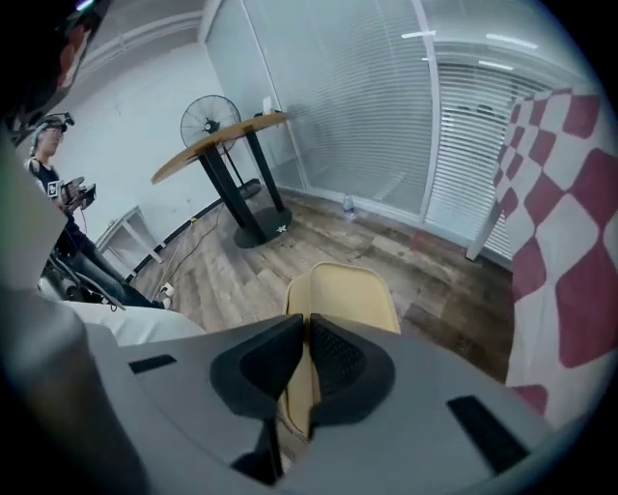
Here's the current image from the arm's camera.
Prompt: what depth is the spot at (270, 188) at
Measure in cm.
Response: 113 cm

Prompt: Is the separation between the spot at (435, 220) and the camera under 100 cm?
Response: Yes

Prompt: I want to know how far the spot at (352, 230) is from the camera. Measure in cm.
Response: 90 cm

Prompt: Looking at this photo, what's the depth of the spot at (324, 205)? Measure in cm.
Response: 118 cm

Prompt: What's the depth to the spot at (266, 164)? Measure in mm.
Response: 1016 mm

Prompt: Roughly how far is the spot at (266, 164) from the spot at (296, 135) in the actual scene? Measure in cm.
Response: 35 cm

